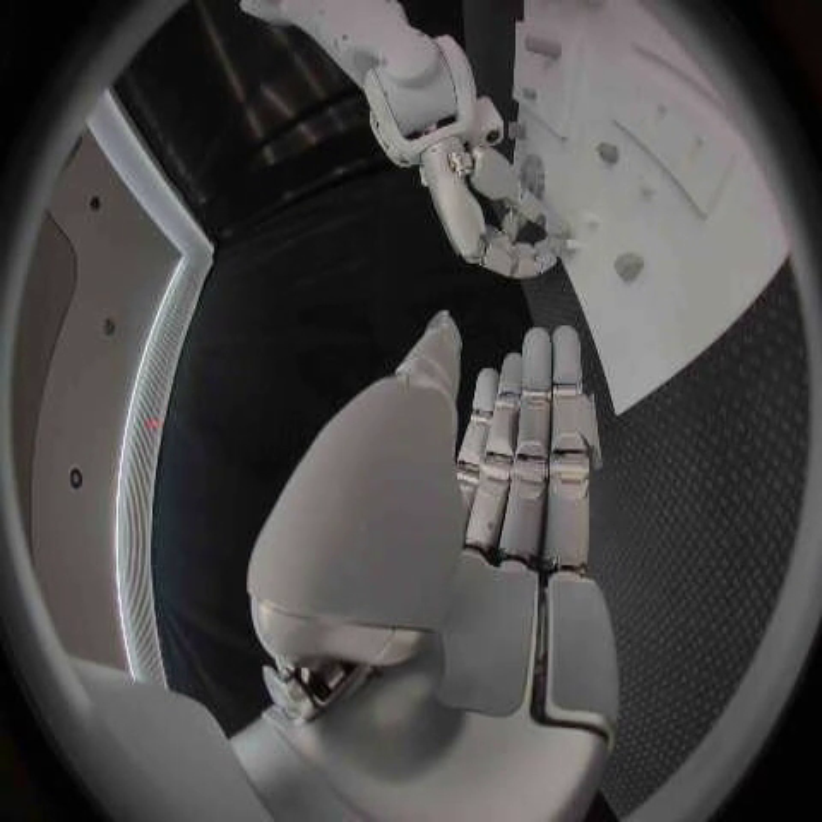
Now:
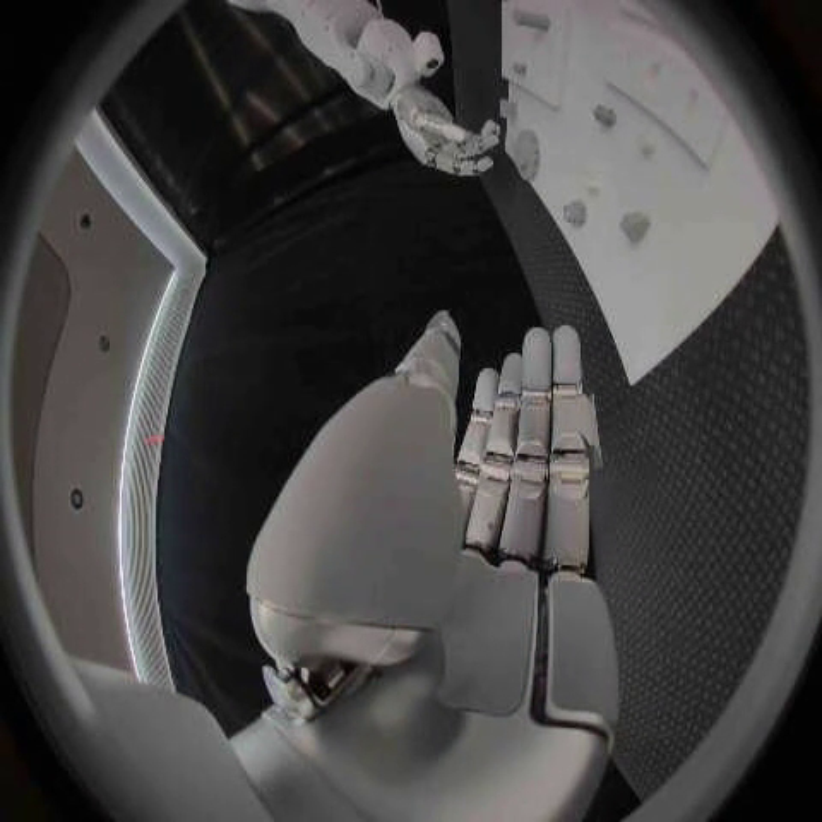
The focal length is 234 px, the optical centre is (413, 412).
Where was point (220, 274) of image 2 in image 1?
[226, 266]
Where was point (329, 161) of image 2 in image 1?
[339, 161]
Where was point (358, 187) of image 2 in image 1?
[367, 189]
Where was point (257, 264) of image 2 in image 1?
[264, 259]
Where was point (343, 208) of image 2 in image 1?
[351, 209]
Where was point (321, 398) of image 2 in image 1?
[322, 398]
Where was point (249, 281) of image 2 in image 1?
[255, 276]
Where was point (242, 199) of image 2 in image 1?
[251, 192]
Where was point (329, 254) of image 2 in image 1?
[336, 255]
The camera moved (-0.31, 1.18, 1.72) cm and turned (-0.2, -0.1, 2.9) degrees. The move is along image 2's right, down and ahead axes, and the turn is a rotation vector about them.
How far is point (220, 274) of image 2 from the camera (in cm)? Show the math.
Same point in image 1: (226, 266)
Lens distortion: too large to triangulate
Depth by eye ≈ 126.3 cm
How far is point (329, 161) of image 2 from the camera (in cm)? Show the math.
Same point in image 1: (339, 161)
Lens distortion: too large to triangulate
Depth by eye ≈ 117.7 cm
